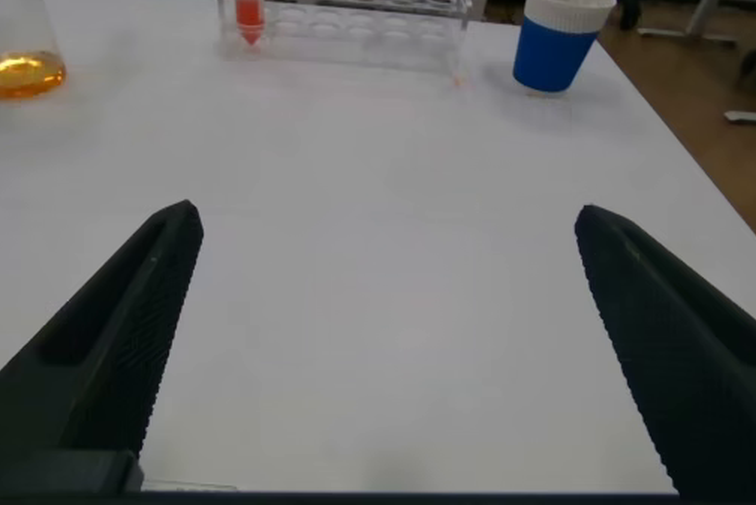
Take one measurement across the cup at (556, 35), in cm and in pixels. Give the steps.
Physical size ≈ 6.3 cm
Edge pixels: (522, 29), (591, 42)
Size in pixels = √((591 - 522)² + (42 - 29)²) = 70 px
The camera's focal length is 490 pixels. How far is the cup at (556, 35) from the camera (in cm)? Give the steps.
Depth = focal length · physical size / size in pixels = 490 · 6.3 / 70 = 44.1 cm
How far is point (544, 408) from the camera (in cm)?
24.3
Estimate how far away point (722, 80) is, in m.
2.343
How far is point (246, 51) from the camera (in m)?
0.506
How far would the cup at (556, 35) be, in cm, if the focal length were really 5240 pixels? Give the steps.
Depth = focal length · physical size / size in pixels = 5240 · 6.3 / 70 = 471.6 cm
